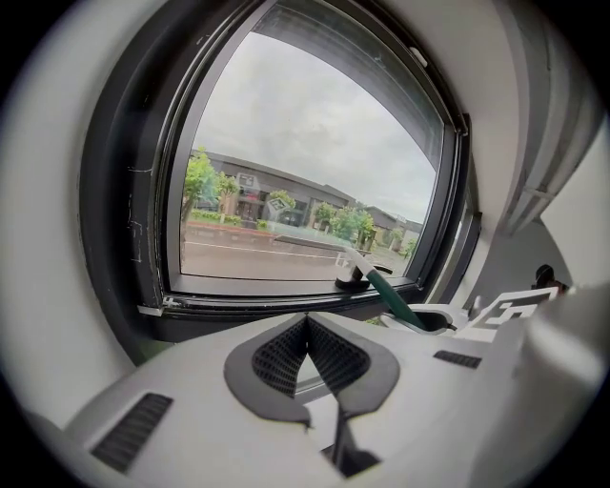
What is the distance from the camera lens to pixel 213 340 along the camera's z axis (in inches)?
2.39

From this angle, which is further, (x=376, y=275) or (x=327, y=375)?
(x=376, y=275)

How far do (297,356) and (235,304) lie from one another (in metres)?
0.147

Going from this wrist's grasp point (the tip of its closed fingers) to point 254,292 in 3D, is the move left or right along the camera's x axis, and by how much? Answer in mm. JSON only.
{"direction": "left", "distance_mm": 93}

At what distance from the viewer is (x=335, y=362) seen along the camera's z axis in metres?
0.071

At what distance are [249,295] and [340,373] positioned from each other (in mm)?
190

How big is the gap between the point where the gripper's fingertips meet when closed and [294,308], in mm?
150

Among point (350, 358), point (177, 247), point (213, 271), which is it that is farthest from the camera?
point (213, 271)

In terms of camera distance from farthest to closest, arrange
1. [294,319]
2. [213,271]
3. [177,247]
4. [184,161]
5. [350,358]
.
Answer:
[213,271] > [177,247] > [184,161] > [294,319] > [350,358]

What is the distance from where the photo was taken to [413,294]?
1.646ft

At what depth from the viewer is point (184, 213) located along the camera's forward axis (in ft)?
0.618

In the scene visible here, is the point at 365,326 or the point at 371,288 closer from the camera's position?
the point at 365,326

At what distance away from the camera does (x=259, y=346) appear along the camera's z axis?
6.1cm

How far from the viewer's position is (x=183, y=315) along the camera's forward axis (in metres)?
0.157

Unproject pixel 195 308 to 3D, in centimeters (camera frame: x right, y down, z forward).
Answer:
(-15.5, 9.3, 16.6)

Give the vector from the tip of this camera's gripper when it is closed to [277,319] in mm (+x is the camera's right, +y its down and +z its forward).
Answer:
(-27, 0, -17)

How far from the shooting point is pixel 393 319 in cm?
15.5

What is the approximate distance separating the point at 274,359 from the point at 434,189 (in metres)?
0.768

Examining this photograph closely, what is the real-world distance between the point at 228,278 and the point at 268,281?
3.02 inches

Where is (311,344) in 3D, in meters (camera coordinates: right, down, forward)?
(0.005, 0.077, 0.095)

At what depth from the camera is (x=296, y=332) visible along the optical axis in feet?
0.289

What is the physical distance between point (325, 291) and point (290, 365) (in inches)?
9.05

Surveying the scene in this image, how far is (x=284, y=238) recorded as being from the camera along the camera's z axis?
24.4cm

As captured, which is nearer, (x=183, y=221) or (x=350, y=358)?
(x=350, y=358)

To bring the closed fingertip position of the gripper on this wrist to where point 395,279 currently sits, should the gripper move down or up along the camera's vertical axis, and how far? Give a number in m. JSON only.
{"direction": "down", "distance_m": 0.089}

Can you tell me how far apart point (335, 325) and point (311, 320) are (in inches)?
0.74

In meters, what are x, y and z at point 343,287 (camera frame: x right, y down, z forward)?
(0.093, 0.106, 0.329)
